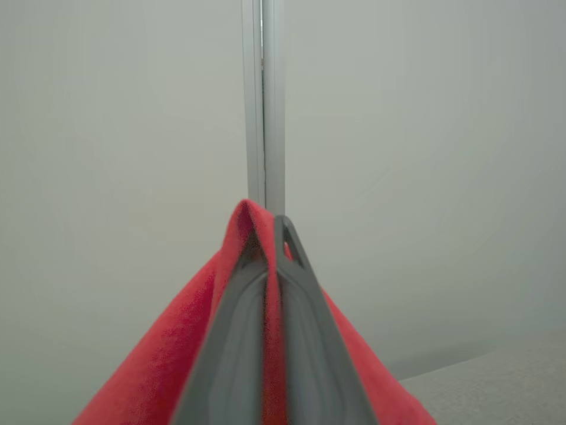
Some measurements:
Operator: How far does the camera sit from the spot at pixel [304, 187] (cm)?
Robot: Roughly 54.4 centimeters from the viewpoint.
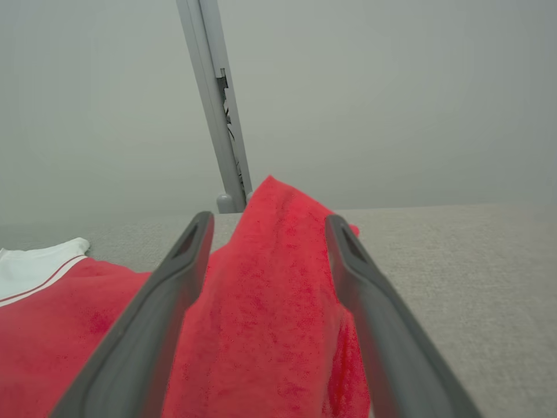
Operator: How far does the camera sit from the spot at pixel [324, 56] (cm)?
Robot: Roughly 47.7 centimeters from the viewpoint.
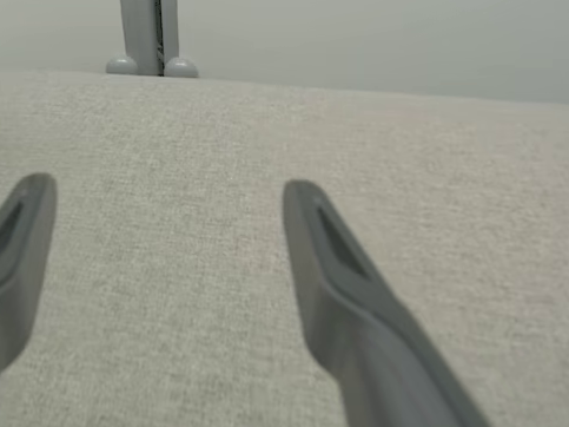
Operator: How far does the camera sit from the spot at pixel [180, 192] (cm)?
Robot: Roughly 25.2 centimeters from the viewpoint.
